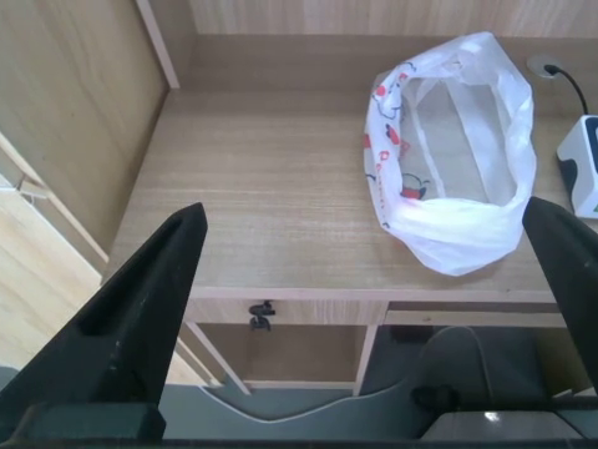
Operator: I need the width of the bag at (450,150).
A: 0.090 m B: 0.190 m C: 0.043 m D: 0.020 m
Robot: B
